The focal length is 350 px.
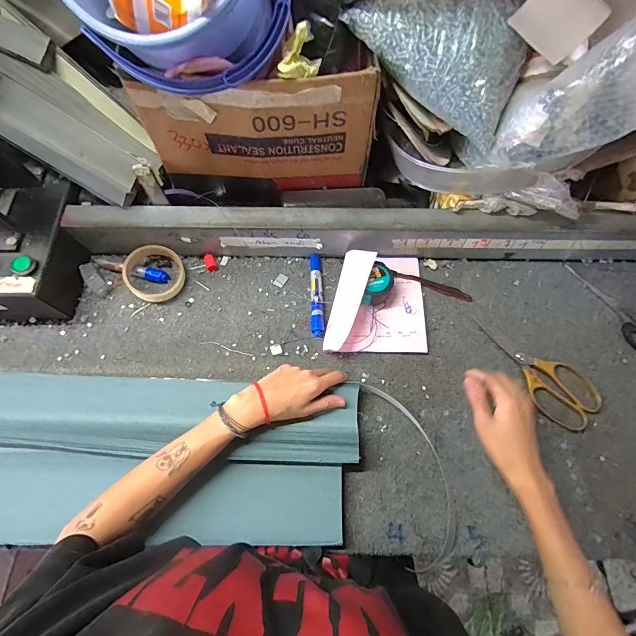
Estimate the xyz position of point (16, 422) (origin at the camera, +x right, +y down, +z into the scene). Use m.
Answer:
(-0.392, 0.136, 0.449)

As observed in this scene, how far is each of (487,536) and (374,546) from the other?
13.8cm

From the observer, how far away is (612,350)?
0.513m

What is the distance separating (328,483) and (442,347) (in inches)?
9.87

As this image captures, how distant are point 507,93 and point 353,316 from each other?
0.331 m

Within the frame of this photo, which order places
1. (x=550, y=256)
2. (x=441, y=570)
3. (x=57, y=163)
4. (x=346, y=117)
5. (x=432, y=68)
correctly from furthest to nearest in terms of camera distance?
(x=441, y=570) > (x=550, y=256) > (x=57, y=163) > (x=346, y=117) > (x=432, y=68)

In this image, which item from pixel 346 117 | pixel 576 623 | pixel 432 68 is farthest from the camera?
pixel 346 117

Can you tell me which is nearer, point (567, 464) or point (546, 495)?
point (546, 495)

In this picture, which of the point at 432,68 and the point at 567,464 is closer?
the point at 432,68

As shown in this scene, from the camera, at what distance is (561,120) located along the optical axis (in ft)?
1.286

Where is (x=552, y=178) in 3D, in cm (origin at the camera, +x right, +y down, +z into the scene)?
(30.1, -17.9, 44.4)

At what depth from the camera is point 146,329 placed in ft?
1.724

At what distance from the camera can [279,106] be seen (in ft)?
1.368

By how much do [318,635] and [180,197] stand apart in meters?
0.531

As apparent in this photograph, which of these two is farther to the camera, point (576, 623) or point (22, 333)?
point (22, 333)

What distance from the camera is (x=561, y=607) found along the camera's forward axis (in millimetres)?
320

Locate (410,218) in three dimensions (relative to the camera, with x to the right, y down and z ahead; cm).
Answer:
(13.5, -14.6, 50.6)

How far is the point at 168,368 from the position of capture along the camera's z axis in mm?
503

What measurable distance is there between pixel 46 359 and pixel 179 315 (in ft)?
0.642

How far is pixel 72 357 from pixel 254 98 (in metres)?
0.436

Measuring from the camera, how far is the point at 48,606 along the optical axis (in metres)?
0.245

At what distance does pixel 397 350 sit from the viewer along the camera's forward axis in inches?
20.10

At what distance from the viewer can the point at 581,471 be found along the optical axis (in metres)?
0.449
